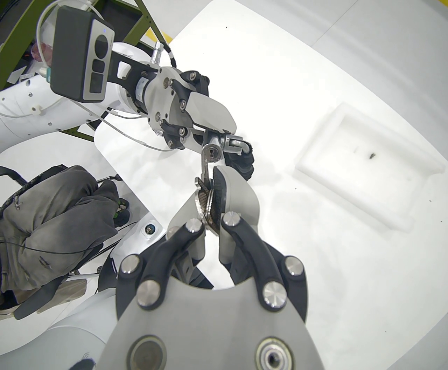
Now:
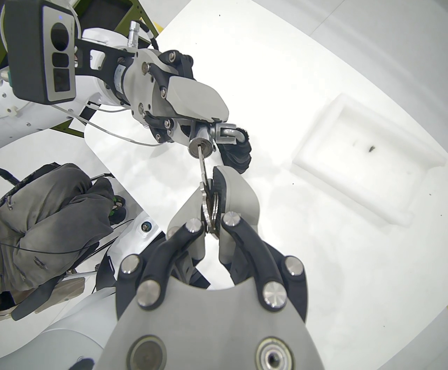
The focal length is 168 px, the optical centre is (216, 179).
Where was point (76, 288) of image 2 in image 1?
[78, 289]
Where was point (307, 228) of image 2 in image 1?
[309, 233]
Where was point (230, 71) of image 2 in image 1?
[236, 80]
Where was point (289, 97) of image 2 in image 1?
[293, 105]
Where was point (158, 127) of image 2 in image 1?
[172, 133]
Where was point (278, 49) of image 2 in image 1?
[282, 60]
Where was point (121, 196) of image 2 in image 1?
[126, 198]
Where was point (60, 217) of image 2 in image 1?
[66, 218]
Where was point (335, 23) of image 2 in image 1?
[338, 33]
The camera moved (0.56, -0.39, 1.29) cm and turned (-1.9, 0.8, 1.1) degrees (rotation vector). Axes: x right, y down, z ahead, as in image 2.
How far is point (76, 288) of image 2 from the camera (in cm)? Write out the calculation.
In image 1: (78, 289)
Lens distortion: too large to triangulate
Estimated depth ≈ 80.5 cm
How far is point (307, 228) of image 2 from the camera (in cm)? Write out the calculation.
In image 1: (309, 233)
Lens distortion: small
Without the rotation = (309, 233) rotated by (1.9, -0.8, -1.1) degrees = (306, 225)
Parallax in y = 225 - 228 = -3 px, too small to triangulate
Estimated depth ≈ 36.9 cm
